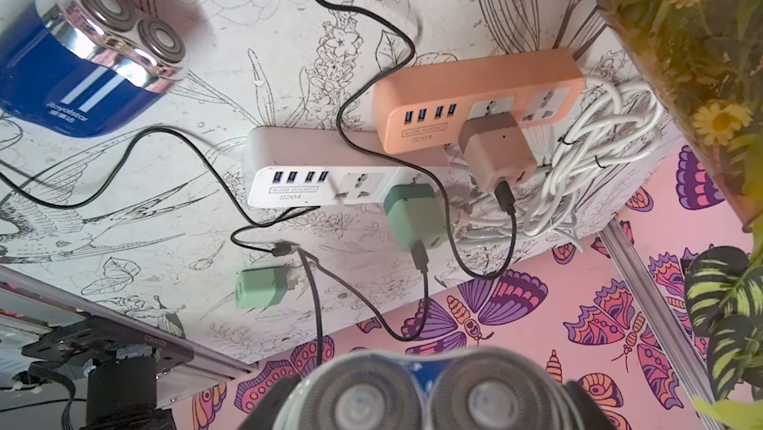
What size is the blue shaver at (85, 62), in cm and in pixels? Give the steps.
True size ≈ 6.9 cm
Endpoints: (32, 123), (135, 7)
Size in pixels = √((135 - 32)² + (123 - 7)²) = 155 px
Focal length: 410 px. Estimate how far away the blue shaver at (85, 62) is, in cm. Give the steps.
Depth = focal length · true size / size in pixels = 410 · 6.9 / 155 = 18.3 cm
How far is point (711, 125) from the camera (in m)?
0.224
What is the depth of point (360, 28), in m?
0.243
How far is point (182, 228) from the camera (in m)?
0.336
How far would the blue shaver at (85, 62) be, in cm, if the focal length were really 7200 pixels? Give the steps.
Depth = focal length · true size / size in pixels = 7200 · 6.9 / 155 = 320.5 cm
